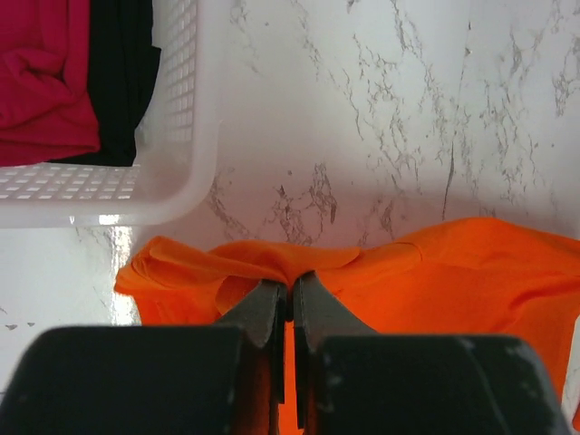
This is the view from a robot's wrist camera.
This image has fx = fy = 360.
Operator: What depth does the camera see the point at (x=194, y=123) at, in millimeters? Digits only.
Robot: 209
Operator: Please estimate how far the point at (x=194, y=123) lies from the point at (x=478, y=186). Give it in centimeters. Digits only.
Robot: 33.7
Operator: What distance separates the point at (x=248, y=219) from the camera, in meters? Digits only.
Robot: 0.333
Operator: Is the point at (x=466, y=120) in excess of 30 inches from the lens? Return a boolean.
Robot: False
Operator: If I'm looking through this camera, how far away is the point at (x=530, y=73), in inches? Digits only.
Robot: 15.8
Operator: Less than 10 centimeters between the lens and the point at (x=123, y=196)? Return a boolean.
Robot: False
